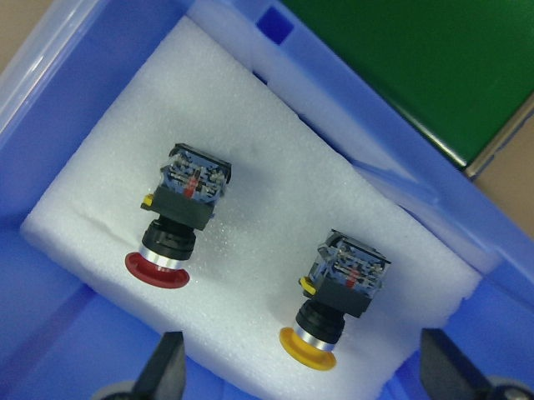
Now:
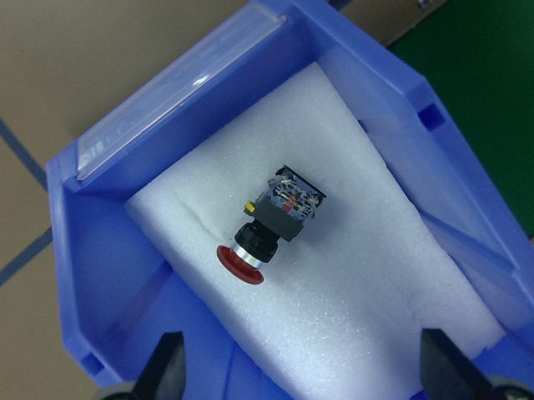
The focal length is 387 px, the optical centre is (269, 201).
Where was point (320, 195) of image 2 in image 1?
[224, 168]
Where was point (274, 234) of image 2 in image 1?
[185, 226]
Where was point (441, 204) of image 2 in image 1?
[351, 143]
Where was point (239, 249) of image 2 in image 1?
[148, 253]
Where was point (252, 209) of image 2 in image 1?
[150, 203]
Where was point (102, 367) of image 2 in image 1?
out of view
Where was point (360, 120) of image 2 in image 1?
[253, 71]
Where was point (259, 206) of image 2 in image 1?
[155, 197]
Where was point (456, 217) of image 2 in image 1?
[367, 153]
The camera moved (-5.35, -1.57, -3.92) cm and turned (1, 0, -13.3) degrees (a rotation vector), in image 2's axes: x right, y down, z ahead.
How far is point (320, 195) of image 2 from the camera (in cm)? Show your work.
In image 1: (224, 168)
Lens distortion: small
With the camera's turn undone = (224, 168) rotated by (-1, 0, 13.3) degrees = (232, 165)
Shift in x = 232 - 320 = -88 px
Pixels from centre = 232 - 269 = -37 px
Depth = (focal length * move right - pixels from centre * move ahead) / shift = (387 * (-5.35) - (-37) * (-3.92)) / (-88) = (-2070.45 - 145.04) / (-88) = -2215.49 / (-88) = 25.2 cm
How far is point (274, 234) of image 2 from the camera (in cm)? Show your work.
In image 1: (185, 226)
Lens distortion: small
With the camera's turn undone = (185, 226) rotated by (-1, 0, 13.3) degrees = (181, 213)
Shift in x = 181 - 274 = -93 px
Pixels from centre = 181 - 269 = -88 px
Depth = (focal length * move right - pixels from centre * move ahead) / shift = (387 * (-5.35) - (-88) * (-3.92)) / (-93) = (-2070.45 - 344.96) / (-93) = -2415.41 / (-93) = 26.0 cm
